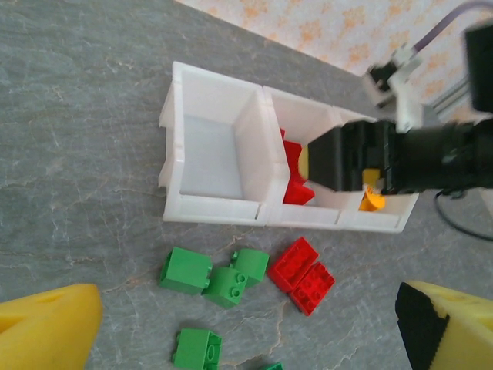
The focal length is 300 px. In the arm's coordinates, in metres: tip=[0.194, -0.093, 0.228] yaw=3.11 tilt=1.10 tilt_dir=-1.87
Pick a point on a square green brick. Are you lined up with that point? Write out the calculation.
Square green brick: pixel (250, 262)
Spot straight below the gripper: (131, 352)
Offset right in the image: about 0.102 m
Offset up in the image: about 0.087 m
Image right, in the arm's axes = (cos(yaw), sin(yaw)) = (cos(3.11), sin(3.11)) = (-1.000, 0.032)
Image up, in the arm's axes = (-sin(yaw), cos(yaw)) = (-0.032, -1.000)
Move = offset right * image right + offset up * image up = 0.102 * (-1.000, 0.032) + 0.087 * (-0.032, -1.000) = (-0.105, -0.084) m
New position = tip + move = (0.194, -0.093) + (-0.105, -0.084) = (0.089, -0.177) m
Length of the move = sqrt((-0.105)^2 + (-0.084)^2) = 0.134 m
Lined up (within 0.02 m)? 0.134 >= 0.02, so no
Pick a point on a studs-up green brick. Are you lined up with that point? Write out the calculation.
Studs-up green brick: pixel (187, 269)
Spot straight below the gripper: (131, 352)
Offset right in the image: about 0.033 m
Offset up in the image: about 0.069 m
Image right, in the arm's axes = (cos(yaw), sin(yaw)) = (cos(3.11), sin(3.11)) = (-1.000, 0.032)
Image up, in the arm's axes = (-sin(yaw), cos(yaw)) = (-0.032, -1.000)
Move = offset right * image right + offset up * image up = 0.033 * (-1.000, 0.032) + 0.069 * (-0.032, -1.000) = (-0.035, -0.068) m
New position = tip + move = (0.194, -0.093) + (-0.035, -0.068) = (0.159, -0.161) m
Length of the move = sqrt((-0.035)^2 + (-0.068)^2) = 0.076 m
Lined up (within 0.02 m)? 0.076 >= 0.02, so no
